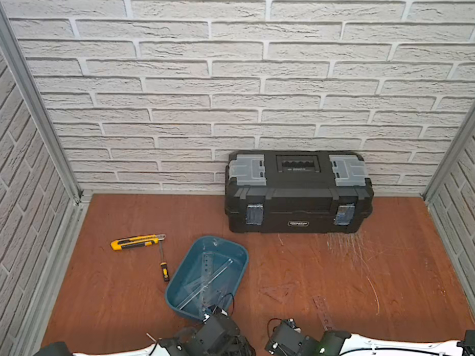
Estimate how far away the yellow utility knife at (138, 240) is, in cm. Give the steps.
Opposite edges: (110, 245), (167, 236)
Real size ~ 16.5 cm
Apparent size = sqrt((167 - 110)**2 + (245 - 236)**2) = 58 px
Focal length ~ 370 px
Distance = focal length * real size / apparent size = 370 * 16.5 / 58 = 105.3 cm
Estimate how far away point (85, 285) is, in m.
1.01
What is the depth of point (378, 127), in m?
1.07
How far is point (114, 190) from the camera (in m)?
1.26
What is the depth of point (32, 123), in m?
1.02
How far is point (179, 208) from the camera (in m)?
1.20
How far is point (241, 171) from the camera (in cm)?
105.4
